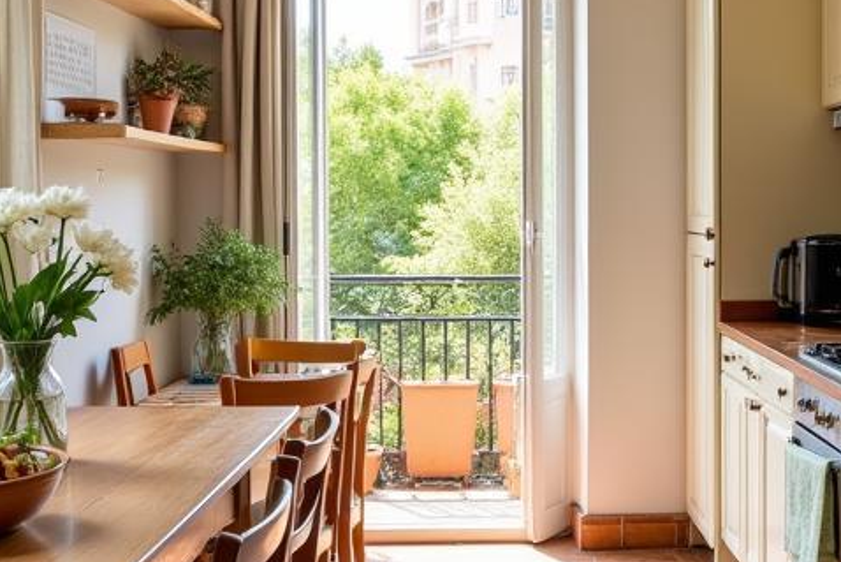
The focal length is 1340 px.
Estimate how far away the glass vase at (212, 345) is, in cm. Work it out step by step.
Edge pixels: (211, 316), (211, 384)
Real size ≈ 23.8 cm
Apparent size = 384 - 316 = 68 px
Depth = focal length × real size / apparent size = 1340 × 23.8 / 68 = 469.0 cm
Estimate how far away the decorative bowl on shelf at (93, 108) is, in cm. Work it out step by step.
Edge pixels: (61, 108), (118, 111)
Real size ≈ 15.8 cm
Apparent size = √((118 - 61)² + (111 - 108)²) = 57 px
Depth = focal length × real size / apparent size = 1340 × 15.8 / 57 = 371.4 cm
